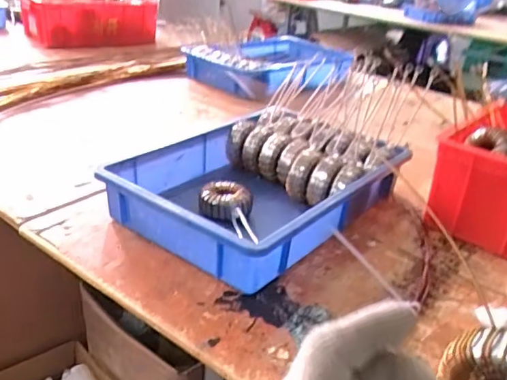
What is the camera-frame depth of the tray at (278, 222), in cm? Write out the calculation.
Edges: (99, 169), (342, 228)
Actual span across the view ≈ 37.5 cm
Span in the image = √((342 − 99)² + (228 − 169)²) = 250 px
Focal length ≈ 520 px
Depth = focal length × actual span ÷ span in the image = 520 × 37.5 ÷ 250 = 78.0 cm
